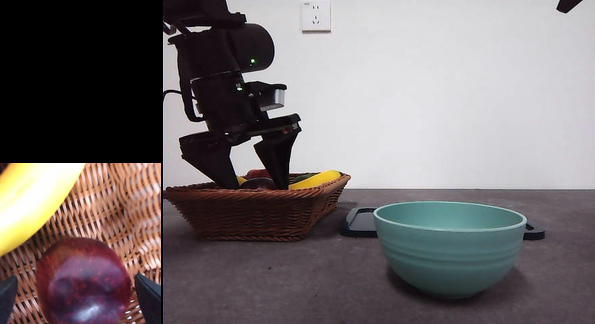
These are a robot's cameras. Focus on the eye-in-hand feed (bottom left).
Q1. Align with the woven wicker basket at <159, 215>: left or right?
A1. right

Q2. Ignoring left-right and up-down, how far ahead of the fingers along the gripper's axis is the woven wicker basket at <159, 215>, in cm?
A2. 3.2

Q3. Up or down, in the image from the gripper's camera, to point the fingers at the woven wicker basket at <159, 215>?
A3. up

Q4. Depth reading at the glossy round plum at <83, 285>, in cm?
A4. 10.5

